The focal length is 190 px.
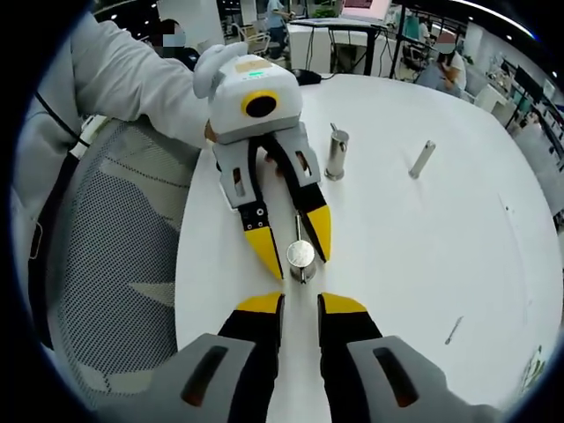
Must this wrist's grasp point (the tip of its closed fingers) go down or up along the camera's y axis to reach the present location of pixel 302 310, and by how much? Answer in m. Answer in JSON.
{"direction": "down", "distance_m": 0.031}

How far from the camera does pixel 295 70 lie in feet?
1.169

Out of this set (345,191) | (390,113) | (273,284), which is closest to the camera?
(273,284)

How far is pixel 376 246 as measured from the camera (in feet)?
0.611

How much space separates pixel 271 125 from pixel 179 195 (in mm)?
222

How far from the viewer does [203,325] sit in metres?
0.156

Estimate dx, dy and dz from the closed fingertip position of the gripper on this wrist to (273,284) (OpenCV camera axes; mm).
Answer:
(-23, 8, 51)

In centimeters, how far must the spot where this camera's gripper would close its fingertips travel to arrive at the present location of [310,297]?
4.8

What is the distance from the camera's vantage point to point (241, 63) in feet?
0.319

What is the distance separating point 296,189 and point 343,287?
0.105 meters

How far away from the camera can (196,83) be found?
0.096 m

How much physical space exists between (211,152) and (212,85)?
18.7 centimetres

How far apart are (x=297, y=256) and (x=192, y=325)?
0.489 ft

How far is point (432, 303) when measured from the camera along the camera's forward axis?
0.147 m

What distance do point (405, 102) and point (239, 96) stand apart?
43.7 centimetres

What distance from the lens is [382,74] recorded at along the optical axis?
136.2cm

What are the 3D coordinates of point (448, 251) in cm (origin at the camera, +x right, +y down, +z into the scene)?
(19.7, 4.8, 17.1)

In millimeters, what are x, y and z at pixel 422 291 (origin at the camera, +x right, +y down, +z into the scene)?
(142, 85, 156)

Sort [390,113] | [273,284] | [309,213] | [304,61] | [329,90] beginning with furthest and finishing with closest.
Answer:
[304,61] → [329,90] → [390,113] → [273,284] → [309,213]

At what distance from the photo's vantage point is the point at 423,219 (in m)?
0.195

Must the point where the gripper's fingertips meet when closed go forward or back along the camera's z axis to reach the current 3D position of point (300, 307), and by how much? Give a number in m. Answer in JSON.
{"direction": "forward", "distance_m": 0.038}

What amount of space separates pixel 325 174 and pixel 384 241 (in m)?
0.109

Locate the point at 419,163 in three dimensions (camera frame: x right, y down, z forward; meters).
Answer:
(0.171, -0.068, 0.205)

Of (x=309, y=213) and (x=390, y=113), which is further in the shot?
(x=390, y=113)

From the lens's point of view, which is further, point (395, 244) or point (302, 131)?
point (395, 244)

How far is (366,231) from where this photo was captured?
19.5 cm

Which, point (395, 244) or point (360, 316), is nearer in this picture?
point (360, 316)
